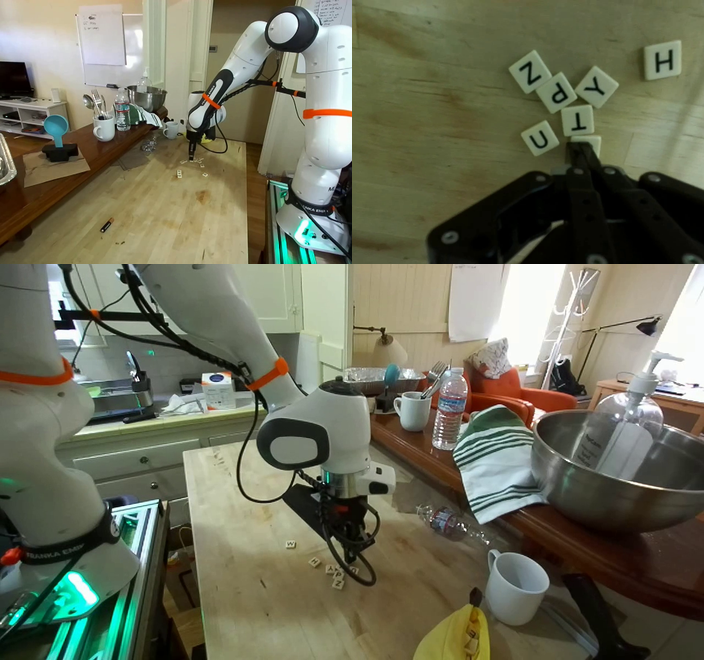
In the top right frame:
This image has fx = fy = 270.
Relative to the camera, the half-hidden tile at pixel (594,141) sits at a depth of 17 cm.
The surface at (363,177) lies at roughly 19 cm from the camera.
The camera is separated from the surface at (624,25) by 15 cm.
The camera's distance to the surface at (663,54) comes out to 15 cm.
